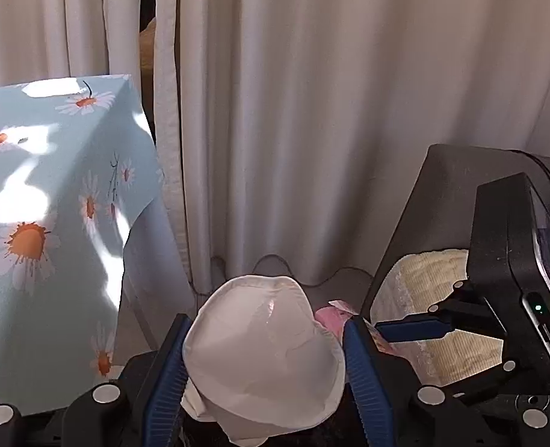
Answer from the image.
how far away is the surface at (494, 76) from the camera in this shot 75.6 cm.
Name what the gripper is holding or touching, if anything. A pale, rounded white object
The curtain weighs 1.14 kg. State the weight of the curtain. The curtain weighs 1.14 kg.
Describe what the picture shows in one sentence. A gripper is in front of a pale, rounded object, with a light blue daisy-patterned cloth on the left, a grey curtain behind, and a dark chair with a cream cushion on the right.
